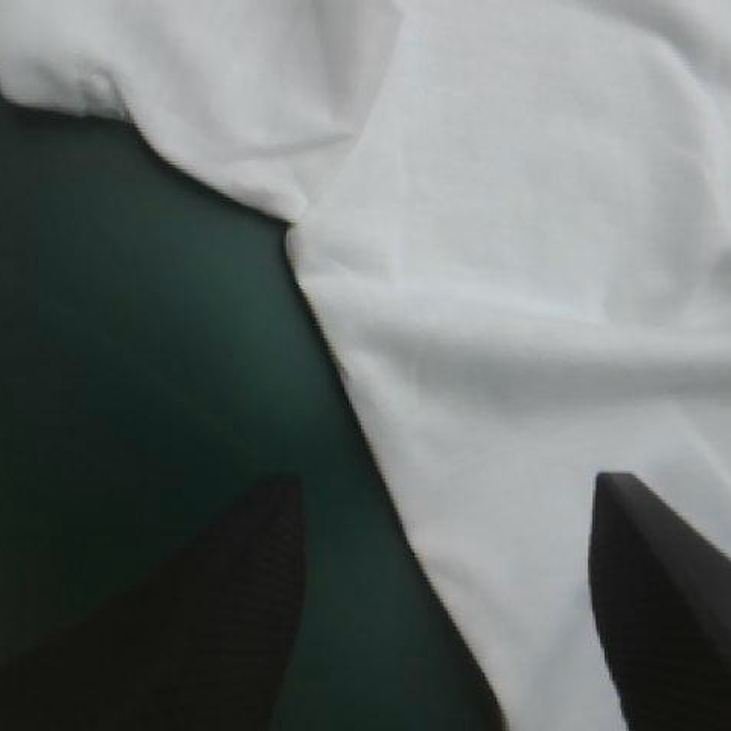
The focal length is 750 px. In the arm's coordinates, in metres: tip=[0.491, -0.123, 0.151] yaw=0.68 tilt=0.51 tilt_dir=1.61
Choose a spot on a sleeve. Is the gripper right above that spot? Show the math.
Sleeve: pixel (250, 92)
Where the gripper would land: (363, 467)
Gap right in the image ≈ -0.025 m
Gap up in the image ≈ 0.091 m
Image right, in the arm's axes = (cos(yaw), sin(yaw)) = (cos(0.68), sin(0.68)) = (0.778, 0.629)
Image up, in the arm's axes = (-sin(yaw), cos(yaw)) = (-0.629, 0.778)
Move = gap right × image right + gap up × image up = -0.025 × (0.778, 0.629) + 0.091 × (-0.629, 0.778) = (-0.077, 0.055) m
Goal = tip + move = (0.491, -0.123) + (-0.077, 0.055) = (0.414, -0.068) m
Length of the move = √((-0.077)² + 0.055²) = 0.095 m
Lined up (within 0.02 m)? 0.095 ≥ 0.02, so no
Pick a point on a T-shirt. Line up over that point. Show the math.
T-shirt: pixel (612, 235)
Where the gripper would land: (363, 467)
Gap right in the image ≈ 0.072 m
Gap up in the image ≈ 0.060 m
Image right, in the arm's axes = (cos(yaw), sin(yaw)) = (cos(0.68), sin(0.68)) = (0.778, 0.629)
Image up, in the arm's axes = (-sin(yaw), cos(yaw)) = (-0.629, 0.778)
Move = gap right × image right + gap up × image up = 0.072 × (0.778, 0.629) + 0.060 × (-0.629, 0.778) = (0.018, 0.092) m
Goal = tip + move = (0.491, -0.123) + (0.018, 0.092) = (0.509, -0.031) m
Length of the move = √(0.018² + 0.092²) = 0.094 m
Lined up before moving (within 0.02 m)? 0.094 ≥ 0.02, so no
